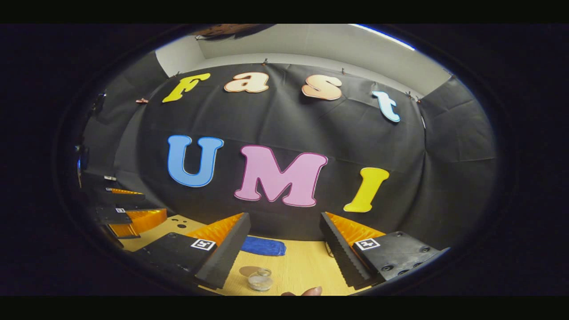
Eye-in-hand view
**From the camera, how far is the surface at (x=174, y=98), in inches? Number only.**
23.4

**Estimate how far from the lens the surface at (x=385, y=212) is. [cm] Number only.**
72.4

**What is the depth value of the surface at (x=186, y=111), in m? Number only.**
0.619

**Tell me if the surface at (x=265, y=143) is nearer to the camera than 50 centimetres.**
No

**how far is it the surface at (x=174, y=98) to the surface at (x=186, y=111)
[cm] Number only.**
18.0

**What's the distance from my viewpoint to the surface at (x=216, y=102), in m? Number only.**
0.664

